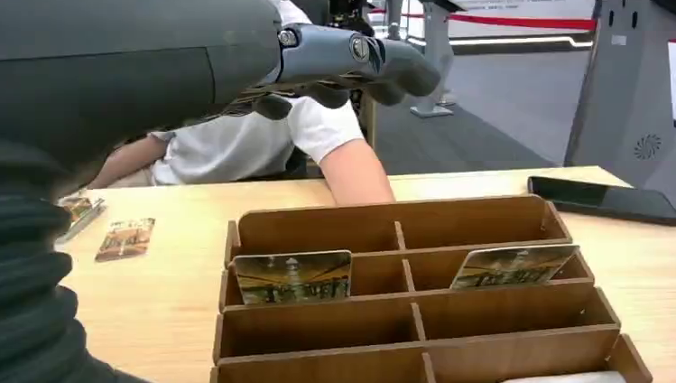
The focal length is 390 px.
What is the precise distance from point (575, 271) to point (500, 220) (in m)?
0.046

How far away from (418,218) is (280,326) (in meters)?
0.097

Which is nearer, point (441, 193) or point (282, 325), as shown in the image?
point (282, 325)

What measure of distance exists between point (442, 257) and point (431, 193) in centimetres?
34.2

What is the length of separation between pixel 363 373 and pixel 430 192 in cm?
39.6

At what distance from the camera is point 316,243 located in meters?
0.229

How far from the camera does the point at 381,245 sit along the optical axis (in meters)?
0.233

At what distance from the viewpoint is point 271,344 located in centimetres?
19.7

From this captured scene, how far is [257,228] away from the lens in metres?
0.222

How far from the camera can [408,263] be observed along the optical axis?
0.205 meters

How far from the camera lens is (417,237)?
23.3cm

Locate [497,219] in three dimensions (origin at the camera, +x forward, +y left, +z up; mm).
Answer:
(232, -94, -17)

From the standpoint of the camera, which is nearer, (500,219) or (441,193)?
(500,219)

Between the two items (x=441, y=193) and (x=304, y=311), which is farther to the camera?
(x=441, y=193)

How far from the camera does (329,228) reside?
8.90 inches

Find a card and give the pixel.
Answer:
(292, 276)

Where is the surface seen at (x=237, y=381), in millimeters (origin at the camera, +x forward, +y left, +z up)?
(171, 44, -84)

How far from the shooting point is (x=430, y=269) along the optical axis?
0.697ft
